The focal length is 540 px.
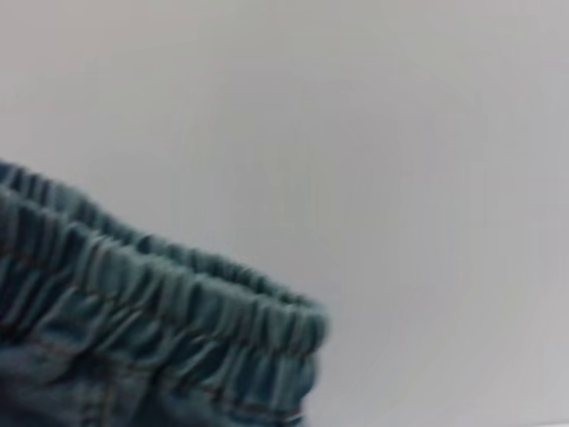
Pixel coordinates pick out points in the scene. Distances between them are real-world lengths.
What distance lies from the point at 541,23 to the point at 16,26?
12.31 inches

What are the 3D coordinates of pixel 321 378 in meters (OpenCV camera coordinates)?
(0.022, 0.116, 0.383)

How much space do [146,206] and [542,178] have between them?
0.252m

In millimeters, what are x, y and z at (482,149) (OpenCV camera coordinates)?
(113, -38, 319)

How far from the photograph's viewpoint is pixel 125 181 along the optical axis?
0.368m

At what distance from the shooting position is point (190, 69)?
34.3cm

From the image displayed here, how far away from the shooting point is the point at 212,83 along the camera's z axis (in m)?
0.345

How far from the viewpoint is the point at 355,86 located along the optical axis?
0.335m

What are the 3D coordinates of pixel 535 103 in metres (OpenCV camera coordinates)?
(0.138, -0.063, 0.307)

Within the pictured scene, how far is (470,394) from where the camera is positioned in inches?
13.86

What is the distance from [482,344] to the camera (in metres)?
0.342

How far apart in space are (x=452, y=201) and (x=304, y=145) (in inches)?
3.91

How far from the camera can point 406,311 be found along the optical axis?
35.3 cm

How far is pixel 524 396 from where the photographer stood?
34.3cm

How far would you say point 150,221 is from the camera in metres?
0.375

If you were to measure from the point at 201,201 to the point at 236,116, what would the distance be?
0.063 metres

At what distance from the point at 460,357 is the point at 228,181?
0.622 ft
